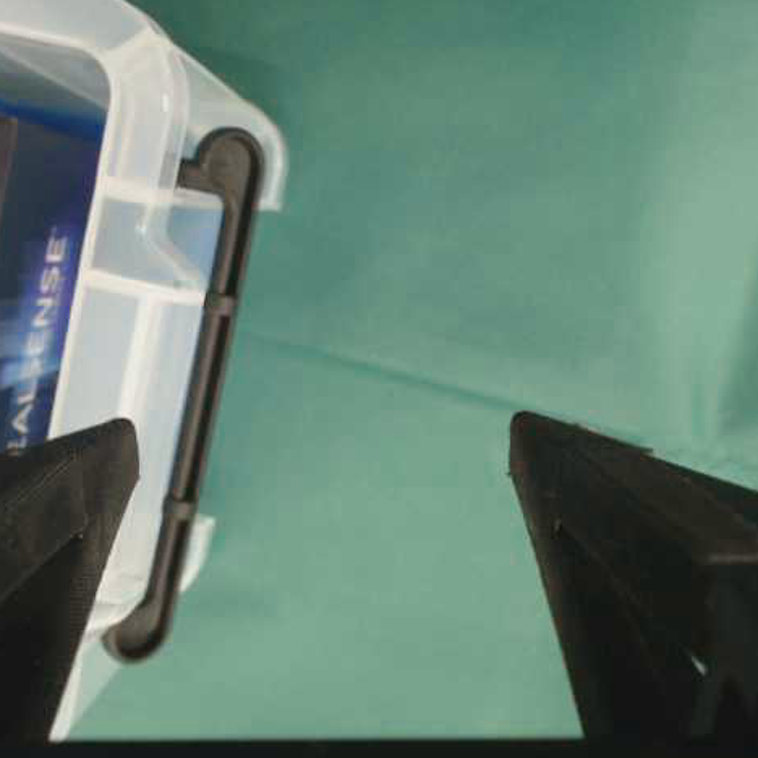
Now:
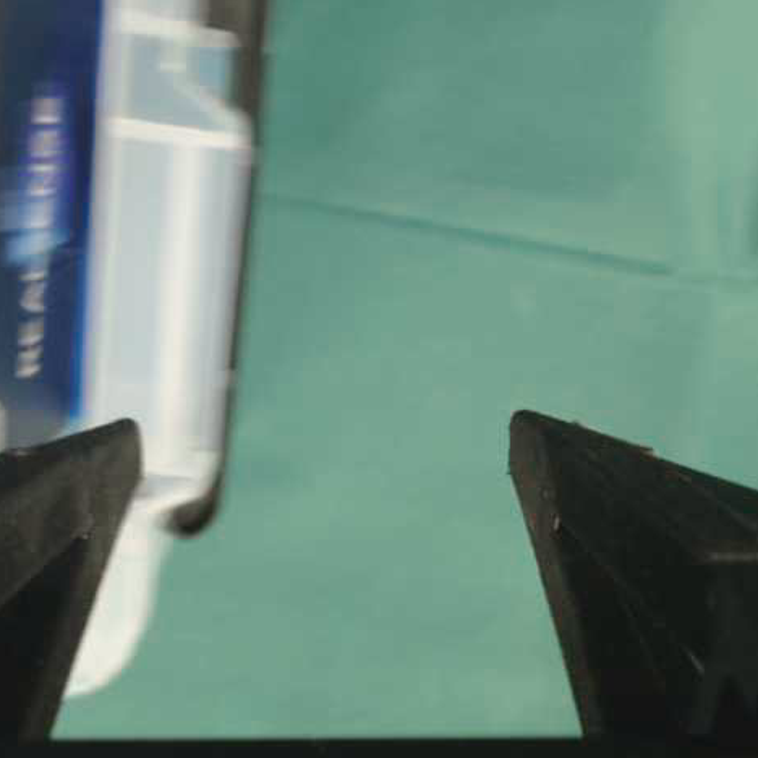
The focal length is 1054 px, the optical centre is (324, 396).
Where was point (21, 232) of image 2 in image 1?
[18, 358]
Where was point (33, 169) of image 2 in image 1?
[37, 301]
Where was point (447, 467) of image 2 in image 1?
[418, 615]
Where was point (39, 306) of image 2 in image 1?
[23, 428]
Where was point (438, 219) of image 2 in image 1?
[422, 374]
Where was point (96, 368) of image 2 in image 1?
hidden
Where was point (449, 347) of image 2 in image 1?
[426, 497]
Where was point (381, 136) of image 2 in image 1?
[374, 292]
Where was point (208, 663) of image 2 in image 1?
out of view
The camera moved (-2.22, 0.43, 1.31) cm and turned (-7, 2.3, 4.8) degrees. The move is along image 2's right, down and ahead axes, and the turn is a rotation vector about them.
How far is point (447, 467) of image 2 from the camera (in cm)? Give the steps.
Same point in image 1: (418, 615)
Lens distortion: small
Without the rotation = (418, 615) rotated by (7, -2.3, -4.8) degrees = (387, 476)
Parallax in x = 387 − 447 = -60 px
Pixels from centre = 387 − 324 = 63 px
Depth = (focal length × move right − pixels from centre × move ahead) ÷ parallax = (1054 × (-2.22) − 63 × 1.31) ÷ (-60) = (-2339.88 − 82.53) ÷ (-60) = -2422.41 ÷ (-60) = 40.4 cm
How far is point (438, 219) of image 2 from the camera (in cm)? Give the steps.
Same point in image 1: (422, 374)
Lens distortion: small
Without the rotation = (422, 374) rotated by (7, -2.3, -4.8) degrees = (373, 238)
Parallax in x = 373 − 438 = -65 px
Pixels from centre = 373 − 324 = 49 px
Depth = (focal length × move right − pixels from centre × move ahead) ÷ parallax = (1054 × (-2.22) − 49 × 1.31) ÷ (-65) = (-2339.88 − 64.19) ÷ (-65) = -2404.07 ÷ (-65) = 37.0 cm
